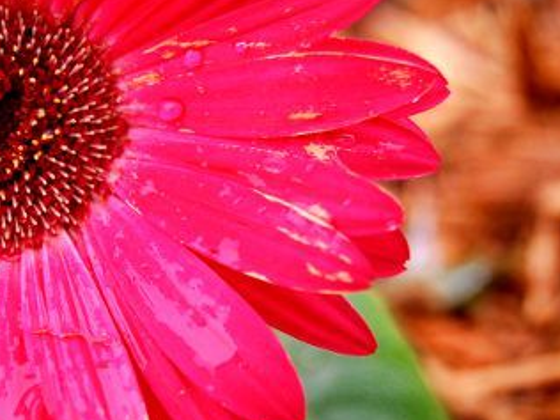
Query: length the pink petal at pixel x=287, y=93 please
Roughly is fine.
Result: 1 inch
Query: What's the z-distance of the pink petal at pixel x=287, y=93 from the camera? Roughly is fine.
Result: 5 inches
